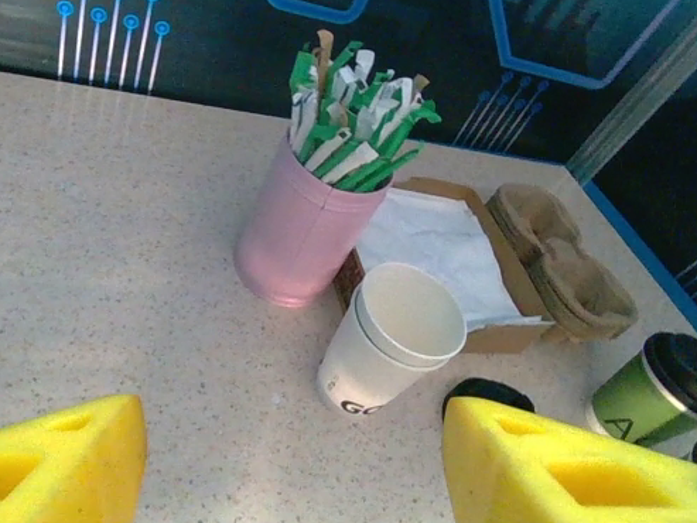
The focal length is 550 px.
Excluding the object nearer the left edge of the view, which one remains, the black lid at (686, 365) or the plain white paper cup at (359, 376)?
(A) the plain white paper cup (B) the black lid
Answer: (B) the black lid
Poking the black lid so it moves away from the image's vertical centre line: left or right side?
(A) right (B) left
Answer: (B) left
